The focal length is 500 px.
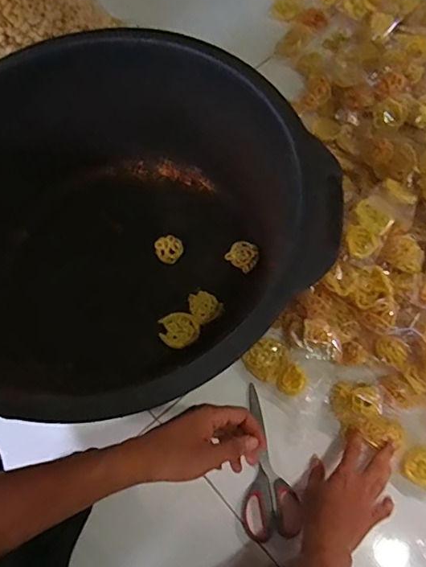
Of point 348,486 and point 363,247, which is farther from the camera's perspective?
point 363,247

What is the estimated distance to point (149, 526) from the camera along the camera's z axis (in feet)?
2.051

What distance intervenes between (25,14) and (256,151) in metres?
0.386

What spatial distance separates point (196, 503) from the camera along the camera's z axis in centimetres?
63.6

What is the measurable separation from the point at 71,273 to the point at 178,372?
0.347 m

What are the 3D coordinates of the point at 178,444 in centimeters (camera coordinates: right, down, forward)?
(-3.2, 15.2, 46.4)

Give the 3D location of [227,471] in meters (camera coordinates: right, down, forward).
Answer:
(0.019, 0.252, 0.655)

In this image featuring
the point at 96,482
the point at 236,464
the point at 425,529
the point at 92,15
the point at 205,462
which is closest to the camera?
the point at 96,482

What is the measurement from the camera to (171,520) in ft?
2.062

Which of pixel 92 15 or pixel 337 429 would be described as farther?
pixel 92 15

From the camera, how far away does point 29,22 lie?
75.7 cm

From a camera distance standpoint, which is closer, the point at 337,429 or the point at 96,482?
the point at 96,482

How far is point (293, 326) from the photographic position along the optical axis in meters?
0.720

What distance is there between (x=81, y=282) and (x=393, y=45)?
2.210 feet

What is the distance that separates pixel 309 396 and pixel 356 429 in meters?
0.077

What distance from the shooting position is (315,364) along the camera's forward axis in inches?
27.22

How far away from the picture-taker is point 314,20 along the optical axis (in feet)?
3.260

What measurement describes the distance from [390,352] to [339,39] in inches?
24.19

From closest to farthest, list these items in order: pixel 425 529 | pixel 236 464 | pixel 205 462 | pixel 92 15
pixel 205 462
pixel 236 464
pixel 425 529
pixel 92 15

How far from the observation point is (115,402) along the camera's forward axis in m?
0.497

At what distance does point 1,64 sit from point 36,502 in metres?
0.561

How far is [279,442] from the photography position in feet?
2.199

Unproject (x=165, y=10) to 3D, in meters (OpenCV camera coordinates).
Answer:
(-0.097, -0.566, 1.058)
